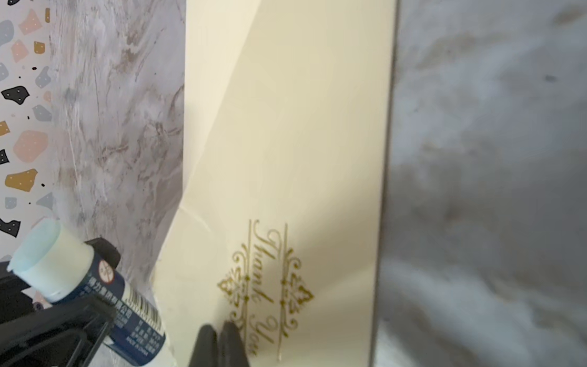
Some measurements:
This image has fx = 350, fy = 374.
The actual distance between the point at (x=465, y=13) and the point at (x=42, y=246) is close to 0.15 m.
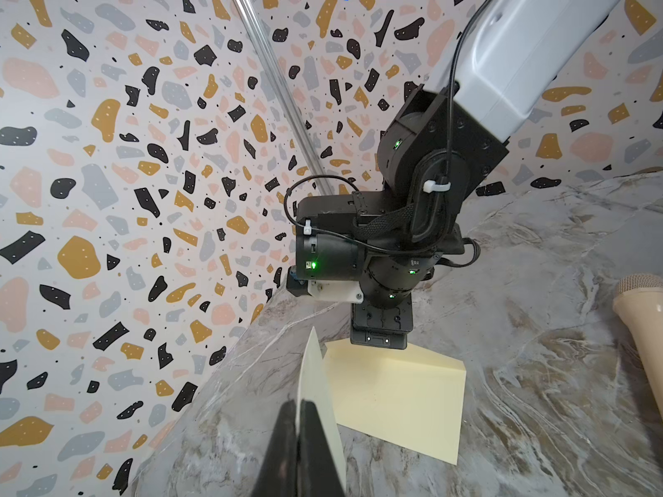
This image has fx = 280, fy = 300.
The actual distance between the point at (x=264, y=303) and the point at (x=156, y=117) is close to 0.46 m.
